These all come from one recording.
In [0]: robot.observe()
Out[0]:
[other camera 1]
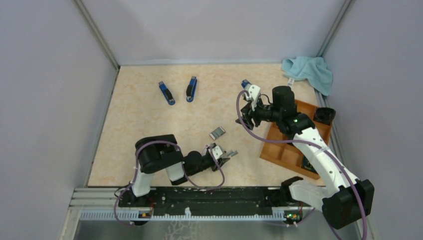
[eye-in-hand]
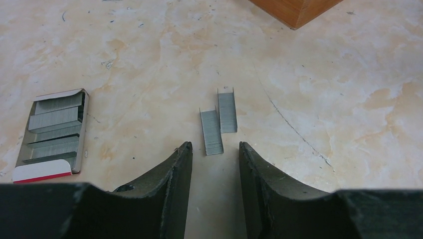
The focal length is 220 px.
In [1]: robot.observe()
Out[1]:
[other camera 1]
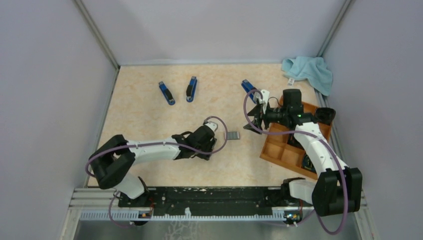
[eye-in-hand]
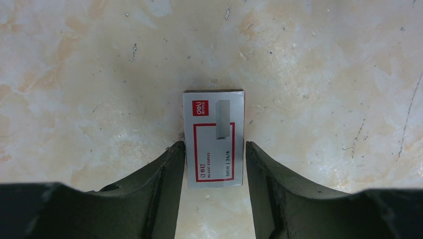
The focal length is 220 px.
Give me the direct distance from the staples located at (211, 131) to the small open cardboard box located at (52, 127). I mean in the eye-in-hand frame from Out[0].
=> Around 120 mm.
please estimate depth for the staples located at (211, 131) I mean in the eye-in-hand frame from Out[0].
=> Around 161 mm.
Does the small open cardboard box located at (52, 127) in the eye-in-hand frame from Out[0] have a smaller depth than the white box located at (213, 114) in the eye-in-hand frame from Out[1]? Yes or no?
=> No.
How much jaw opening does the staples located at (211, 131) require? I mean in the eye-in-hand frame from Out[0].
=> Around 12 mm.
